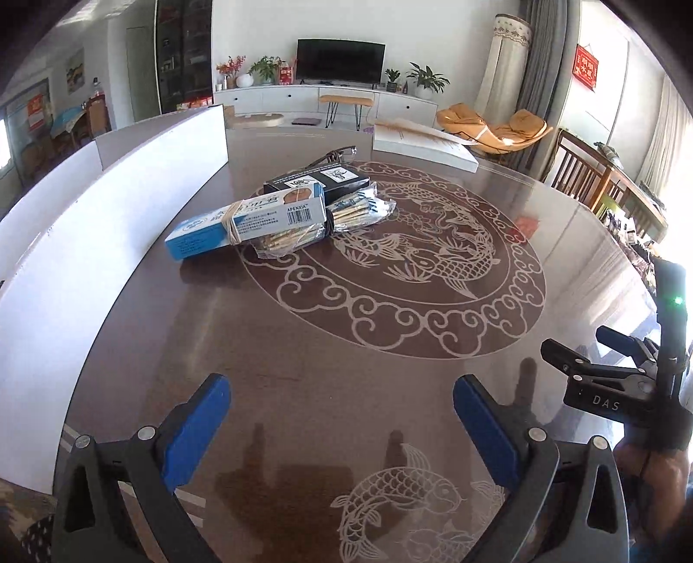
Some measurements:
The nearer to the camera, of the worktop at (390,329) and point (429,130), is the worktop at (390,329).
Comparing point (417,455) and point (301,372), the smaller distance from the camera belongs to point (417,455).
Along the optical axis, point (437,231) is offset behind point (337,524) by 170 millimeters.
